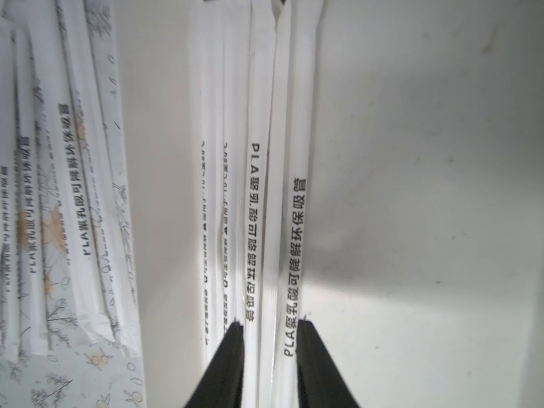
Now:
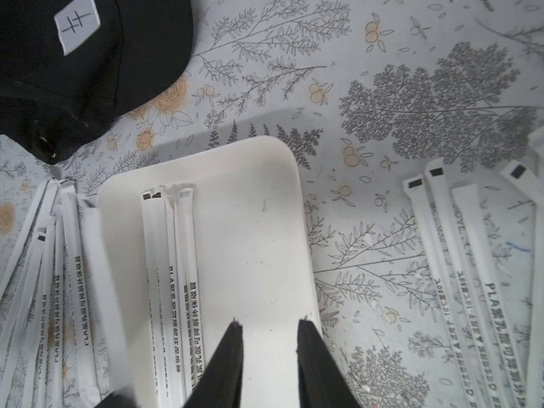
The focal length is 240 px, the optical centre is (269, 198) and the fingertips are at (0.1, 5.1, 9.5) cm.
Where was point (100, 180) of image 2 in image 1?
out of view
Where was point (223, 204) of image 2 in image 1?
[391, 23]
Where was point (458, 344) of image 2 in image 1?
out of view
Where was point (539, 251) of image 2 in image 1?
out of view
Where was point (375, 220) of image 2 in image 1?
out of view
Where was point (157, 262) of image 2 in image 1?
[226, 132]
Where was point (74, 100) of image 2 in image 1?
out of view
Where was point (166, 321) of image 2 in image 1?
[235, 239]
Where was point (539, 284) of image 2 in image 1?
out of view
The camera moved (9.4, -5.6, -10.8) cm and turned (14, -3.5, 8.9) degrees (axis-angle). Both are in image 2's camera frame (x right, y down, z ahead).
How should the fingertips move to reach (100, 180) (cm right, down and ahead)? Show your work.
Same point in image 1: out of view, so can't triangulate
Depth ≈ 27.1 cm
Right of the camera ≈ -19.2 cm
Down from the camera ≈ -1.9 cm
Offset = (right, down, depth) - fingertips = (-19.2, -1.9, 27.1) - (0.1, 5.1, 9.5) = (-19.3, -7.0, 17.6) cm
Between the fingers? no
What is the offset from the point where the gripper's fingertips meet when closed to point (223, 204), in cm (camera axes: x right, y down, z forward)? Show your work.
Same point in image 1: (391, 23)
Lens distortion: small
Without the rotation = (391, 23) rotated by (-14, 3.5, -8.9) degrees = (370, 82)
Disparity in x = 370 - 223 = 147 px
Pixels from centre = 370 - 269 = 101 px
Depth = (focal length * move right - pixels from centre * move ahead) / disparity = (240 * 9.4 - 101 * (-10.8)) / 147 = (2256 - (-1090.8)) / 147 = 3346.8 / 147 = 22.8 cm
Right of the camera = (x - centre x) * depth / focal length = (223 - 269) * 22.8 / 240 = -4.4 cm
Down from the camera = (y - centre y) * depth / focal length = (204 - 198) * 22.8 / 240 = 0.6 cm
Offset = (right, down, depth) - fingertips = (-4.4, 0.6, 22.8) - (0.1, 5.1, 9.5) = (-4.5, -4.5, 13.3) cm
Between the fingers? no
